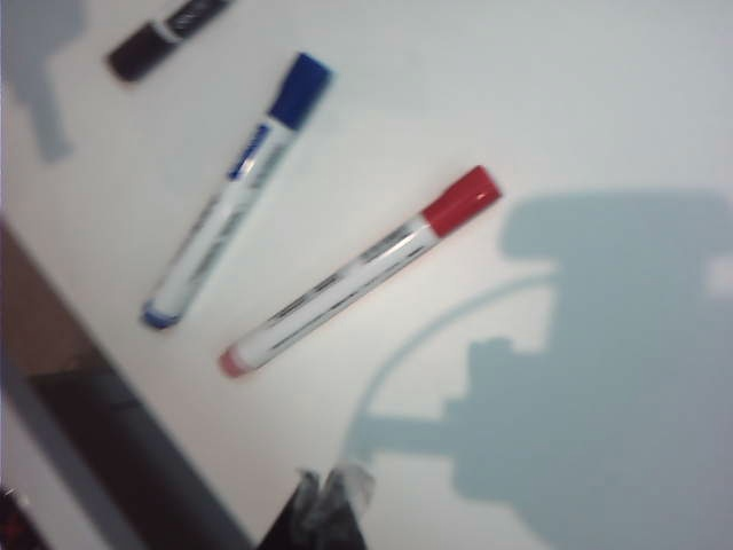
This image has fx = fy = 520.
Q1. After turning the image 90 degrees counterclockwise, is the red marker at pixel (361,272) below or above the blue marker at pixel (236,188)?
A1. above

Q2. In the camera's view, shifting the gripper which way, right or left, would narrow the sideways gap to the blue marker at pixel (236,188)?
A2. left

